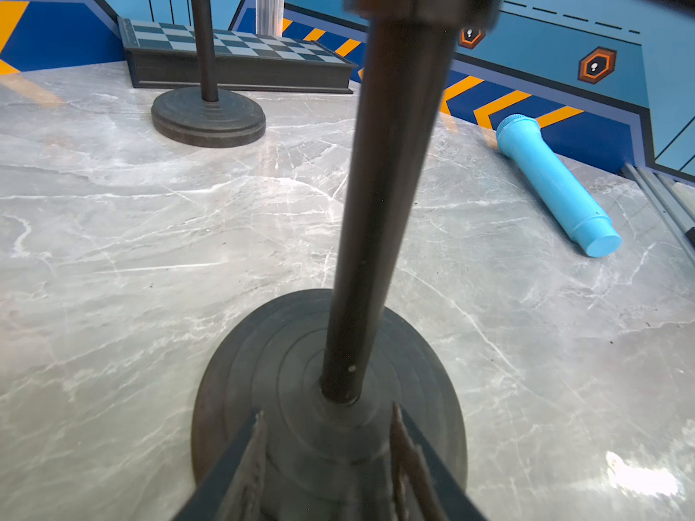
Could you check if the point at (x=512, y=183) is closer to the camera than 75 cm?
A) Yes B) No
A)
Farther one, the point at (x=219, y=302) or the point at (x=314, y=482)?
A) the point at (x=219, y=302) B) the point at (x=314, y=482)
A)
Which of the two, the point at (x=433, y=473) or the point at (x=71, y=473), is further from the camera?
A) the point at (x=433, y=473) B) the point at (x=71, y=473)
B)
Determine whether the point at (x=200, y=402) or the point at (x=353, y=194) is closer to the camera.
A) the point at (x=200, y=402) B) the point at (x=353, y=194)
B)
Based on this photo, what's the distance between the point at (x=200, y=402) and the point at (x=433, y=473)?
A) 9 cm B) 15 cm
A)
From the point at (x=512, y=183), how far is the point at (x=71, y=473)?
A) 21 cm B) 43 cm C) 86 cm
B)
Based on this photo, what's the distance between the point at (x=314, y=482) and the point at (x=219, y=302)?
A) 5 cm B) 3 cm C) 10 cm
C)
